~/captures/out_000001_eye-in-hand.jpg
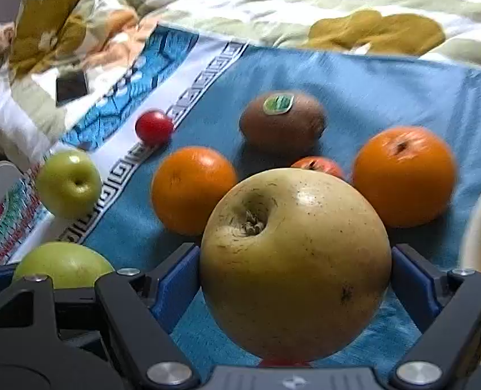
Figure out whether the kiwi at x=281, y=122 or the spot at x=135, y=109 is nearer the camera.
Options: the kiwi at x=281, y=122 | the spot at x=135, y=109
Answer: the kiwi at x=281, y=122
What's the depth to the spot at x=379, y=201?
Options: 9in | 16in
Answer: 9in
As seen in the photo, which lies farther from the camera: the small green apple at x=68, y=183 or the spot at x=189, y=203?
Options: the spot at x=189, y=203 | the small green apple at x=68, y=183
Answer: the small green apple at x=68, y=183
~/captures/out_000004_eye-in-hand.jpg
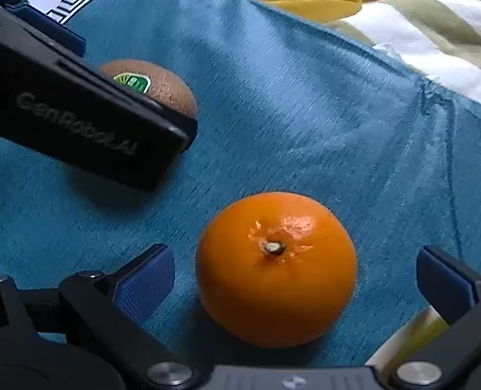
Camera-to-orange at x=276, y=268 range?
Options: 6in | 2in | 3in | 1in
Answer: 6in
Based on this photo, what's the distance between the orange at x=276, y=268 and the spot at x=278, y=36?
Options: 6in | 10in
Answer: 6in
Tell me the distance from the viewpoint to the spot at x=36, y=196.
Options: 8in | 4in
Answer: 8in
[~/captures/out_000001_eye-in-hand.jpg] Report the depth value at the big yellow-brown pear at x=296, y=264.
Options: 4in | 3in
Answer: 4in
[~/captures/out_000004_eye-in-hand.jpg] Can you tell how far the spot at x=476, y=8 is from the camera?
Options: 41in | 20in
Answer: 20in
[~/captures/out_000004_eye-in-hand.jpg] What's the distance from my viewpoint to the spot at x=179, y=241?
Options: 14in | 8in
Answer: 8in
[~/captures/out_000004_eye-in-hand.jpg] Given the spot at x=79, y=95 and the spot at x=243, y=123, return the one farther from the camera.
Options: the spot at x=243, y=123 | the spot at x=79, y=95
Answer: the spot at x=243, y=123
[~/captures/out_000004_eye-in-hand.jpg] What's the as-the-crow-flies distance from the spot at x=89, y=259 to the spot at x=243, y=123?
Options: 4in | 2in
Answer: 4in
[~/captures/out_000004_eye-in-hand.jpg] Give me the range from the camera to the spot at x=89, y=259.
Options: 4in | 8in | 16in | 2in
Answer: 8in
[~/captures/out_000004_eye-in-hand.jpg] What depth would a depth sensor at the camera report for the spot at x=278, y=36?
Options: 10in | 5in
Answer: 10in
